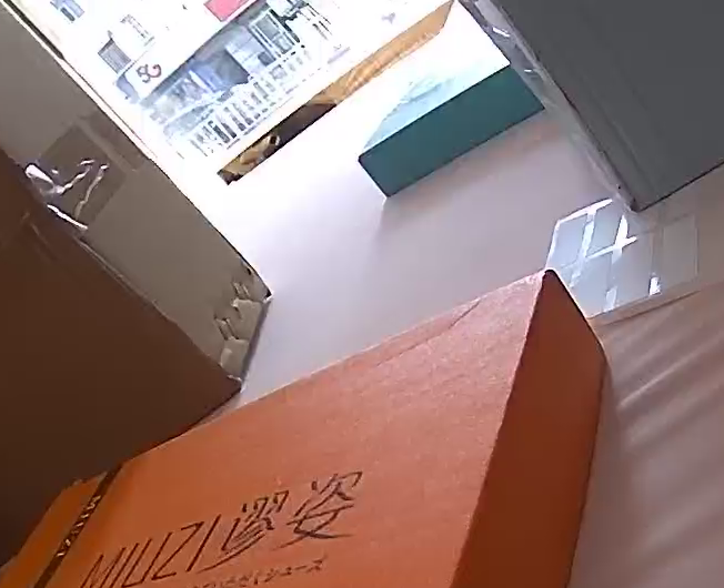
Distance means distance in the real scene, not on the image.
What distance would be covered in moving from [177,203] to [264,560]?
0.367 metres

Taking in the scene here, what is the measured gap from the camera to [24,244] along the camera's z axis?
40.2cm

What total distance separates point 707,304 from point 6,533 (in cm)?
45.2

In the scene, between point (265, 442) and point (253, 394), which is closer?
point (265, 442)

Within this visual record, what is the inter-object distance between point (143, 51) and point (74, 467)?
347.1 centimetres

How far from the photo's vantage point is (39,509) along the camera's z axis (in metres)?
0.485

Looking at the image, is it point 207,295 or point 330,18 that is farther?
point 330,18

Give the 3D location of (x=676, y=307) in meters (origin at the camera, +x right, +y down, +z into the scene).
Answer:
(0.096, 0.001, 0.241)

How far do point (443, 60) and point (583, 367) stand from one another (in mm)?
472

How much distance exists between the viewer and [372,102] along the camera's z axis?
2.969 feet

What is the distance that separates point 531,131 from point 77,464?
329 mm

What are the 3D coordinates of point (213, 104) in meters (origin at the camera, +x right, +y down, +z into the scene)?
(-0.644, -0.859, 3.613)

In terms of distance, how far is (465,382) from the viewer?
18.9 centimetres

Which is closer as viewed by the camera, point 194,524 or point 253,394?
point 194,524

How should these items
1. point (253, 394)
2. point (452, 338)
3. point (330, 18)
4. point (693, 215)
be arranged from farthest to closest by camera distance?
point (330, 18) → point (253, 394) → point (693, 215) → point (452, 338)

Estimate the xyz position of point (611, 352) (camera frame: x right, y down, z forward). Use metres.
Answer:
(0.076, 0.016, 0.247)

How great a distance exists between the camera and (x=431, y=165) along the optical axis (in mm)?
537

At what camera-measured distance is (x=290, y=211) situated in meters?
0.735

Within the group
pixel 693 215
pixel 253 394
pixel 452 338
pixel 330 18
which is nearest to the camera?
pixel 452 338

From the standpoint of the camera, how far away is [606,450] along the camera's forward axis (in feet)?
0.681

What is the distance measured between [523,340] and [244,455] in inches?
3.58

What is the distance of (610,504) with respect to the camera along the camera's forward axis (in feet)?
0.629

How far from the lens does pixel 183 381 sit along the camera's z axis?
1.452ft
